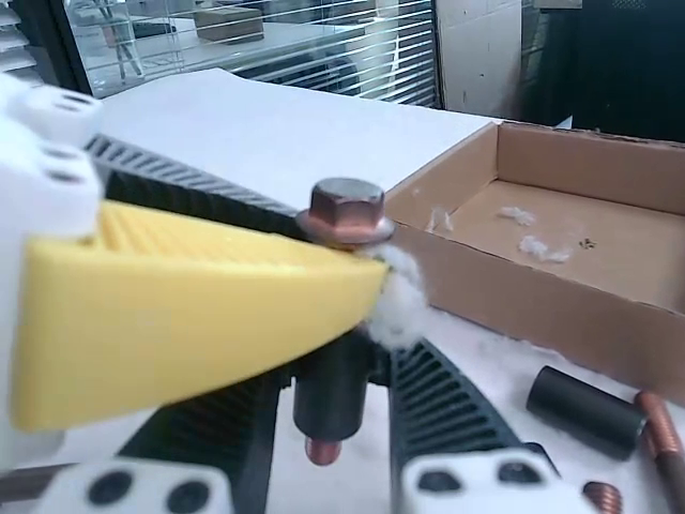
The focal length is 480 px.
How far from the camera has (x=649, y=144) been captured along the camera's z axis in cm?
28.6

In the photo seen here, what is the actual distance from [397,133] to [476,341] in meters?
0.287

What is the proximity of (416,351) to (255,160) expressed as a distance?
330mm

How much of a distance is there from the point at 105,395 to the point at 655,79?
2.163ft

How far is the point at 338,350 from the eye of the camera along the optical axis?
110 mm

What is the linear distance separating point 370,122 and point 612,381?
35.4 cm

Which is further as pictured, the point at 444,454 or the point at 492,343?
the point at 492,343

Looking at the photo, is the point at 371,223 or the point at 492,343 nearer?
the point at 371,223

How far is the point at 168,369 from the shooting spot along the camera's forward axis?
0.227ft

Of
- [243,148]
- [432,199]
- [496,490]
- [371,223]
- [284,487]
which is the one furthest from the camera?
[243,148]

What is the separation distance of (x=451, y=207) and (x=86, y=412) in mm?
269

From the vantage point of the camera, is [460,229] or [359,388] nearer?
[359,388]

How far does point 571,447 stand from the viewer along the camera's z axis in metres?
0.171

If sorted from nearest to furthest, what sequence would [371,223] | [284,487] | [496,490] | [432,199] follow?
[496,490]
[371,223]
[284,487]
[432,199]

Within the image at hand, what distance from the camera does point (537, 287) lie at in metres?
0.192

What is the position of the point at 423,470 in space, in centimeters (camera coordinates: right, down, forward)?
(1.1, 3.3, 7.5)

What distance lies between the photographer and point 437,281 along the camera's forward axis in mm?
223

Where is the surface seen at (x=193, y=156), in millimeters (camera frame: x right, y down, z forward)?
(-138, -88, 422)

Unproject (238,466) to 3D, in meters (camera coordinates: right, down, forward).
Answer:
(-0.019, 0.035, 0.081)

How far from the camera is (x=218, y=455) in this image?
0.273 feet

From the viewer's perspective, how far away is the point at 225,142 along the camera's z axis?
448mm

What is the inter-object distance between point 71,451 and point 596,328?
204mm

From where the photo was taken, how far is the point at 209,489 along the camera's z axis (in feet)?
0.229
